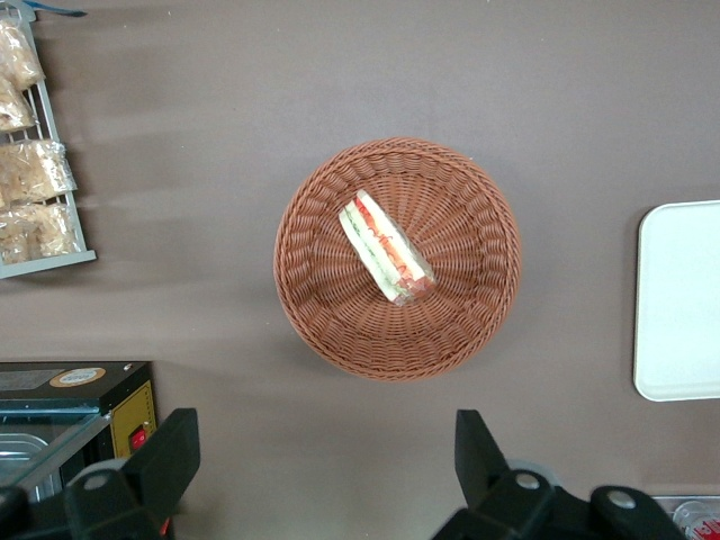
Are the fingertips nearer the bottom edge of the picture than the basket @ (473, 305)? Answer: Yes.
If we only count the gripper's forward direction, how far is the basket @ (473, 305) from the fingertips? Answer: ~0.391 meters.
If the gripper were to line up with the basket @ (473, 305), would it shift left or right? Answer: Right.
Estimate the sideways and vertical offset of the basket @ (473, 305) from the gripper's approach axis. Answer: 0.155 meters right and 0.051 meters down.
